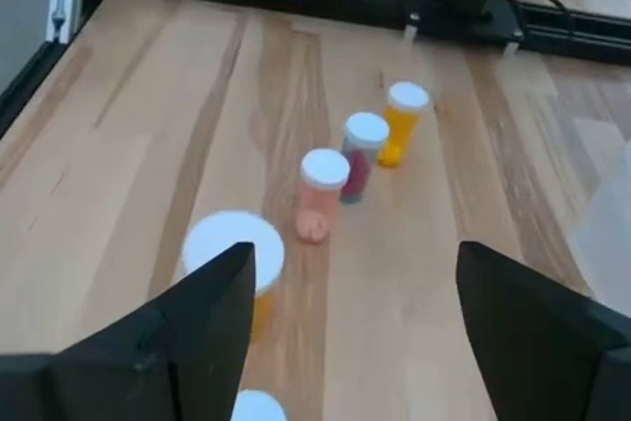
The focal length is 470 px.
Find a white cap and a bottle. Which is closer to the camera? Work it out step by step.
White cap: at (325, 166), depth ~ 26.0 cm
Bottle: at (363, 128), depth ~ 28.6 cm
Compare the depths: 26.0 < 28.6
Closer: white cap
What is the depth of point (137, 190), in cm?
30.8
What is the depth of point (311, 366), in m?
0.246
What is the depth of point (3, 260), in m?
0.262
